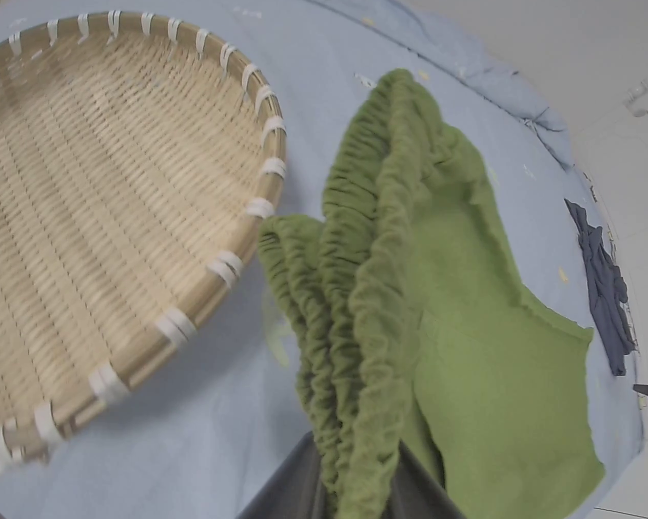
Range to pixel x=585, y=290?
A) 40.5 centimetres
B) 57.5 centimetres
A
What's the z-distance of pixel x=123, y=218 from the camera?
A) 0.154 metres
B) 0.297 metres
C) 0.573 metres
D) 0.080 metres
A
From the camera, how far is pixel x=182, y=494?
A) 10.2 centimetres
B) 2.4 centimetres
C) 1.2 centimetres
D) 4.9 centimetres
A
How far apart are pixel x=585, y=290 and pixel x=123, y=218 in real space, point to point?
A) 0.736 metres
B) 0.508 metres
A
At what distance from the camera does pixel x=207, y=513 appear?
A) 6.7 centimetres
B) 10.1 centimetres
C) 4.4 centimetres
B
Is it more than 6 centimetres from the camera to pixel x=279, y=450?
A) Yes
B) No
A
